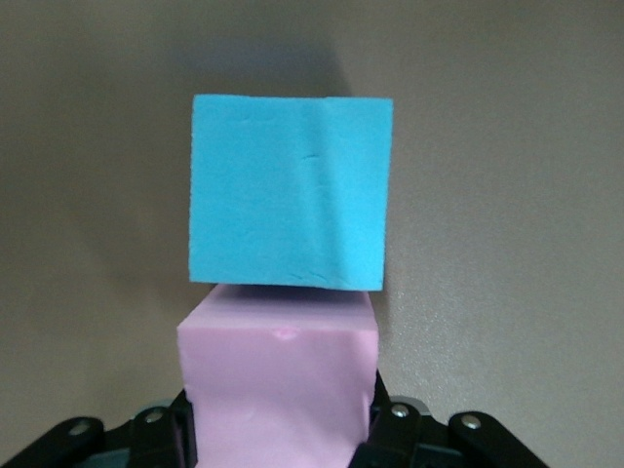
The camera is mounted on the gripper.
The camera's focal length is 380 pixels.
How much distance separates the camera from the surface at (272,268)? approximately 11.2 cm
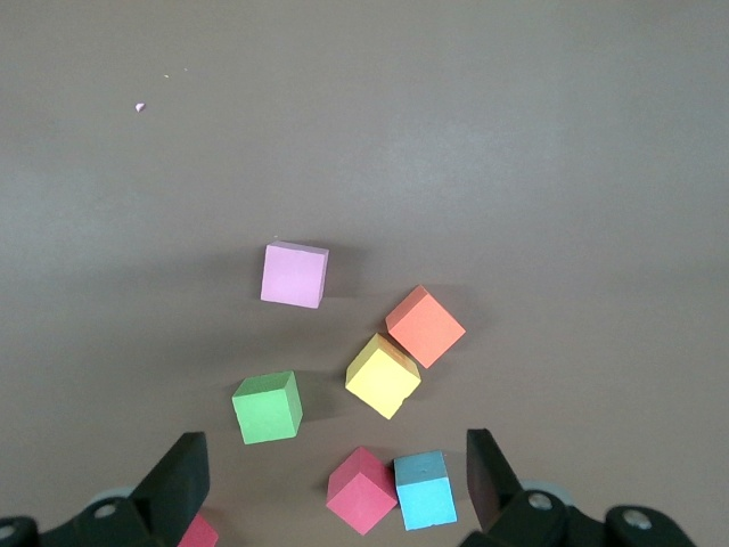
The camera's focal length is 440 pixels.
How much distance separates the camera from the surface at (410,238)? approximately 51.8 cm
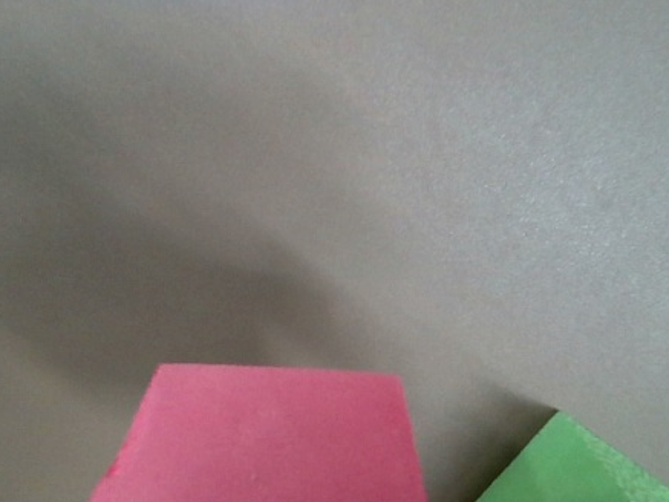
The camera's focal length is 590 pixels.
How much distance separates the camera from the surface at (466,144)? approximately 20.6 cm
